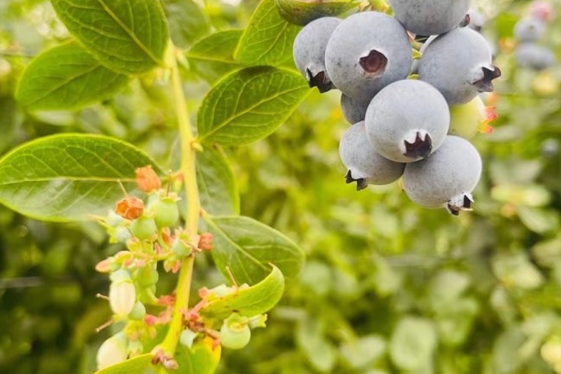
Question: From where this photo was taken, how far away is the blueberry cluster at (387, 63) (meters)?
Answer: 0.177 m.

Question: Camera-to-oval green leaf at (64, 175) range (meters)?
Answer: 0.227 m.

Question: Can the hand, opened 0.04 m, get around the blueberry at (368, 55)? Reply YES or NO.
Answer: YES.

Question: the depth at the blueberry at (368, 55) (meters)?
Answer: 0.176 m.

